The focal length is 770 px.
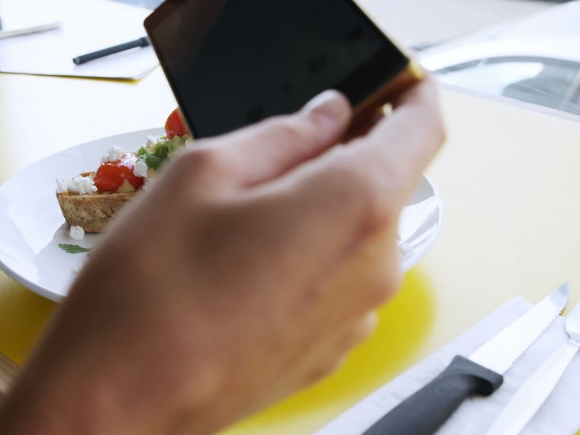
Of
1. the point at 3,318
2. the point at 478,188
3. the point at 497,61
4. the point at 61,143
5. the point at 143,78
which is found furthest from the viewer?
the point at 497,61

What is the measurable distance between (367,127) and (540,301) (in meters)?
0.34

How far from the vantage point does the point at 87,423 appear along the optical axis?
0.97 ft

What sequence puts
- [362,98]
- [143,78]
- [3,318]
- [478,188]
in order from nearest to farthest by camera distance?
[362,98], [3,318], [478,188], [143,78]

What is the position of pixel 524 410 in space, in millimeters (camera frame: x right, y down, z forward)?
(168, 138, 558)

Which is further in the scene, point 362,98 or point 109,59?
point 109,59

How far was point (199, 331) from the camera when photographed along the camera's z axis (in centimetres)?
29

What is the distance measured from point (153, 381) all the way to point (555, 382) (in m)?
0.39

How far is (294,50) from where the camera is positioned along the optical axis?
50 centimetres

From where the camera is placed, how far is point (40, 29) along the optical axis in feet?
5.19

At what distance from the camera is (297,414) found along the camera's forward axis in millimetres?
584

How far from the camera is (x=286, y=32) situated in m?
0.50

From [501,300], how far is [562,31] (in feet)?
3.85

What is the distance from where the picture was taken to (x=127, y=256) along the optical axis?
300 mm

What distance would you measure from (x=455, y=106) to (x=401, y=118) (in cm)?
84

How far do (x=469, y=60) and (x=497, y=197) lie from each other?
798mm

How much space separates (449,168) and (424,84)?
58cm

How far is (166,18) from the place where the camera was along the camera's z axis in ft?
2.00

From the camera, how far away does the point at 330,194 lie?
0.31 meters

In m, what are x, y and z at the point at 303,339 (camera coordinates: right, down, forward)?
(0.01, 0.05, 0.32)

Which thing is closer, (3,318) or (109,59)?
(3,318)

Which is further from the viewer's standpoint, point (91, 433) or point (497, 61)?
point (497, 61)

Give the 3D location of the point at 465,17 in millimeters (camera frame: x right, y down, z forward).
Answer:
(1116, -1274, 4959)
